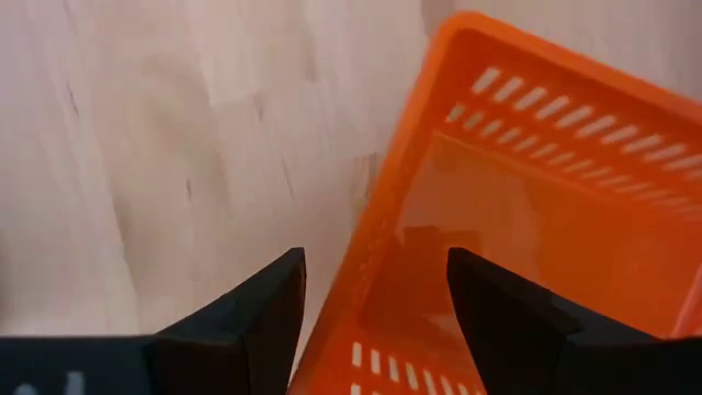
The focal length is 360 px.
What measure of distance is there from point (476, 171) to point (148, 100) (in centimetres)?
13.0

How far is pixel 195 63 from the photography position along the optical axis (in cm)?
13.7

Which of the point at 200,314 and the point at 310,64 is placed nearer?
the point at 200,314

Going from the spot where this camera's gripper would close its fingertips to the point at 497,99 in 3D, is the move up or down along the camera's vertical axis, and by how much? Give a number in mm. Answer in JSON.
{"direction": "up", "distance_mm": 49}

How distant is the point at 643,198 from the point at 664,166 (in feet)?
0.088

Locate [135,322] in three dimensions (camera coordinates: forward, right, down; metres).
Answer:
(0.135, -0.081, 0.047)

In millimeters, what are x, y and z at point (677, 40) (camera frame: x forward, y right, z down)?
(142, 133, -64)

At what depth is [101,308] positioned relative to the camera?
135 mm

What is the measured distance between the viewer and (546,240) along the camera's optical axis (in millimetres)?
139

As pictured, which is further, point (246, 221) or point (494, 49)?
point (246, 221)

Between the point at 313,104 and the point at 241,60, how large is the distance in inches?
1.28

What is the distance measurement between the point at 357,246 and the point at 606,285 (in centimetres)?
11.4

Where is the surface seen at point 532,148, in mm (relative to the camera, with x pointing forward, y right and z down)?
(127, 66, -18)

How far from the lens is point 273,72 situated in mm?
138

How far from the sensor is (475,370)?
5.47 inches

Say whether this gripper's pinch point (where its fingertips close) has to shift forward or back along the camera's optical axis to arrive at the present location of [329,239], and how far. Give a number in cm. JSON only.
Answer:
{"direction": "forward", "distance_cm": 2.8}

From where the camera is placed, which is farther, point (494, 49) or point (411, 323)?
point (411, 323)

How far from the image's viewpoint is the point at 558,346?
0.060 m

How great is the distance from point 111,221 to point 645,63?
22.0 cm

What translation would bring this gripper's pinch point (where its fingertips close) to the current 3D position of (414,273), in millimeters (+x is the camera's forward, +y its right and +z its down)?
(29, 15, 10)

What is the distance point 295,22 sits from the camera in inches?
5.44

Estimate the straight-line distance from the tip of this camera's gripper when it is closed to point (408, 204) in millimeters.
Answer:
35

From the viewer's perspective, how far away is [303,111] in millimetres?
138

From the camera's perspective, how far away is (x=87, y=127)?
0.135 meters

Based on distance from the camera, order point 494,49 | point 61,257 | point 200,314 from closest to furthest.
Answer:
1. point 200,314
2. point 494,49
3. point 61,257

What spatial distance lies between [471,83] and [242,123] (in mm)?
84

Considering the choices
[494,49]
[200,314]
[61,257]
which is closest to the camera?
[200,314]
